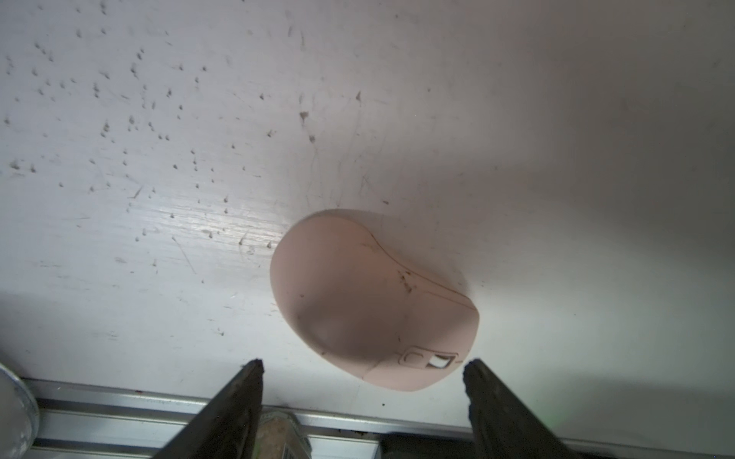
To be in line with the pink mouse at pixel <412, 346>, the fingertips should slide 20 millimeters to the right.
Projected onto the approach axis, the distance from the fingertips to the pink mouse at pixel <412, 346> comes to 19 millimeters.
